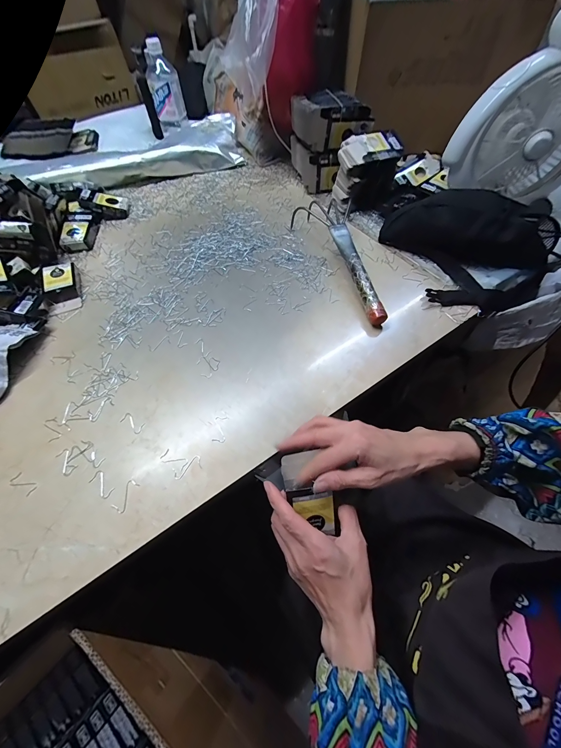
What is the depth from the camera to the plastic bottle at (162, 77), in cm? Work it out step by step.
Edge pixels: (149, 36), (177, 126)
True size across the line of sight ≈ 22.9 cm
Size in the image = √((177 - 149)² + (126 - 36)²) = 94 px
Focal length ≈ 280 px
Distance from the camera = focal length × true size / size in the image = 280 × 22.9 / 94 = 68.2 cm
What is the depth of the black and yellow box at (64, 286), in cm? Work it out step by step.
Edge pixels: (58, 264), (66, 312)
True size across the line of sight ≈ 8.5 cm
Size in the image = √((66 - 58)² + (312 - 264)²) = 49 px
Distance from the camera = focal length × true size / size in the image = 280 × 8.5 / 49 = 48.6 cm
